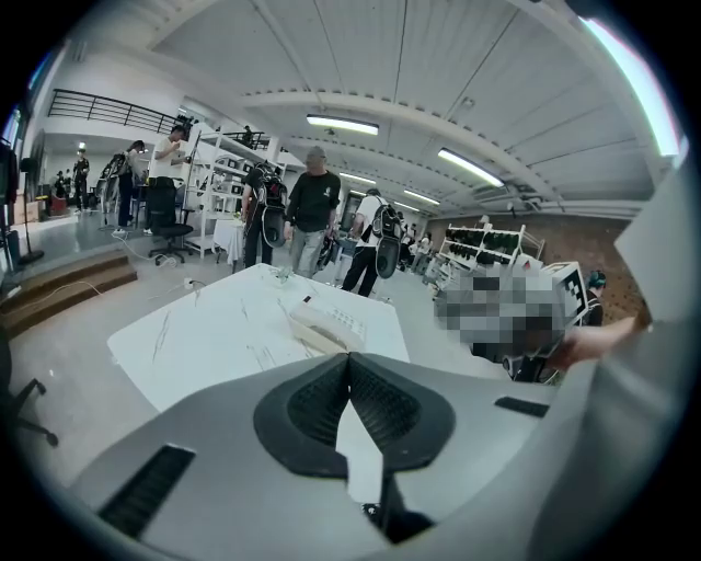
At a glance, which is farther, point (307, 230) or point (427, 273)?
point (427, 273)

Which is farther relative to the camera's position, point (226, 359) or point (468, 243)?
point (468, 243)

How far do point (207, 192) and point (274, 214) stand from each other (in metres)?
1.15

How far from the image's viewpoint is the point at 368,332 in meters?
0.53

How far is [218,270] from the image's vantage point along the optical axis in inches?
74.75

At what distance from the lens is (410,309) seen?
260.9 centimetres

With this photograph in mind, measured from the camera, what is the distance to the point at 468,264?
3253 millimetres

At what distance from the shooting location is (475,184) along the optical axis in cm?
303.5

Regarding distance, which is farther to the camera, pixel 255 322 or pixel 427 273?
pixel 427 273

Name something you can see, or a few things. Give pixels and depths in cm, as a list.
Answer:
- telephone (324, 325): 39.1 cm

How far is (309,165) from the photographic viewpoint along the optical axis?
136.0cm

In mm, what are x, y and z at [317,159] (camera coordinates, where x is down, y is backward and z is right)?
(-1074, -1304, -294)

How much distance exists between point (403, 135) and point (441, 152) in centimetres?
93.7

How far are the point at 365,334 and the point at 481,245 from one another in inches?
148.12

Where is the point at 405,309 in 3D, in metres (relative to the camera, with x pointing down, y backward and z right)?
(0.524, -2.553, 0.908)

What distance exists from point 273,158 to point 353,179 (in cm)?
234.3

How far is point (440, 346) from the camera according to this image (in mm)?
1823

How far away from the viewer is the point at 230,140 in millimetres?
1773
